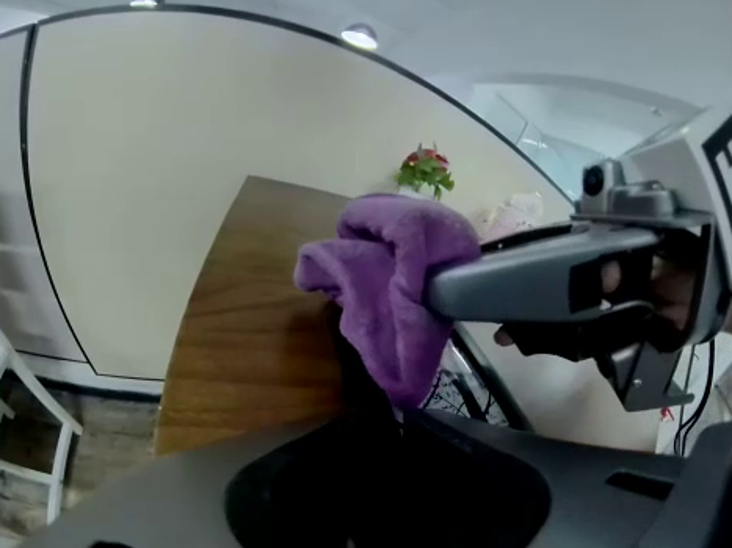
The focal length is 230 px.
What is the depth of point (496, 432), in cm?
6.8
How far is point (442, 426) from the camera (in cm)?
7.9
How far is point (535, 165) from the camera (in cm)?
55.6
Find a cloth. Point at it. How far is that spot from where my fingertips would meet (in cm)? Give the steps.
Where the fingertips would meet: pixel (394, 404), depth ≈ 11.0 cm
Cloth: pixel (398, 284), depth ≈ 9.8 cm
Forward = object depth − fingertip depth = 9.8 − 11.0 = -1.2 cm
Right of the fingertips ≈ 0.1 cm
Down from the fingertips ≈ -5.9 cm
Straight-line distance = √(forward² + right² + down²) = √((-1.2)² + 0.1² + (-5.9)²) = 6.0 cm
